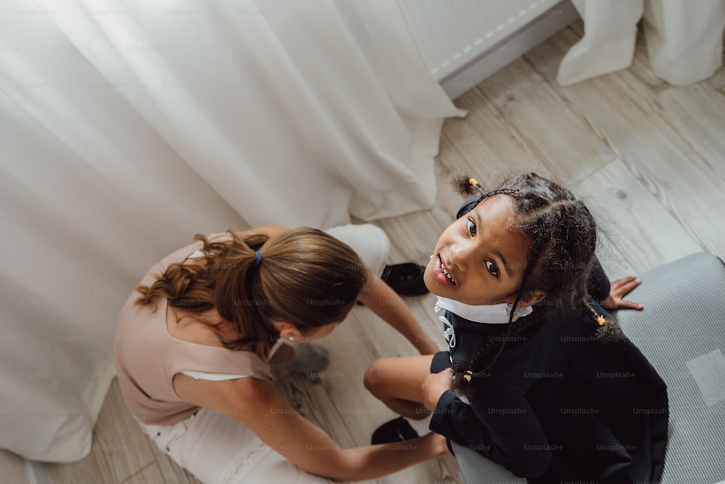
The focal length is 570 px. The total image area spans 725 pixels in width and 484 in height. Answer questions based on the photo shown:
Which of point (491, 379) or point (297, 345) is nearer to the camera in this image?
point (491, 379)

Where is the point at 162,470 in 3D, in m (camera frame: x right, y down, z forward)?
(-0.53, 0.61, 1.53)

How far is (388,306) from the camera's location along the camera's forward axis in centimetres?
134

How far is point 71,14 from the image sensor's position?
1009 millimetres

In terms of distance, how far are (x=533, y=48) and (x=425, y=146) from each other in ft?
1.64

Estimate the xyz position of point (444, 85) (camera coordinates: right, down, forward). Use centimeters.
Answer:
(25, -48, 175)

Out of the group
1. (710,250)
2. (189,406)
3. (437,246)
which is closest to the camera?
(437,246)

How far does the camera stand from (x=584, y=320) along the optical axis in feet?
3.45

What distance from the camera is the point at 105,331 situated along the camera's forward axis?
5.18 feet

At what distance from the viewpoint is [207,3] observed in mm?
1137

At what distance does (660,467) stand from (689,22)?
1159 millimetres

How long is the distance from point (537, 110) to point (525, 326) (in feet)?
3.28

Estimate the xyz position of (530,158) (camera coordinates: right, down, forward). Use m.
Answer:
(0.50, -0.25, 1.69)

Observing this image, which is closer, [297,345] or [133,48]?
[133,48]

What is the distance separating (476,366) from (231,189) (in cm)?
74

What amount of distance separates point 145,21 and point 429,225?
3.05 ft

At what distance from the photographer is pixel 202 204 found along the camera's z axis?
1500 mm

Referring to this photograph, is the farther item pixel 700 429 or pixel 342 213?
pixel 342 213

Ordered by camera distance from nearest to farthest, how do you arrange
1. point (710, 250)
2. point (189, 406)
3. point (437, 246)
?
point (437, 246) → point (189, 406) → point (710, 250)

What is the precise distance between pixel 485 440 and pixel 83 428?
3.68ft

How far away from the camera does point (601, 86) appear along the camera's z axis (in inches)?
68.9

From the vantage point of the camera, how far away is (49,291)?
54.6 inches

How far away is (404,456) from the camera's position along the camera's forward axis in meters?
1.28
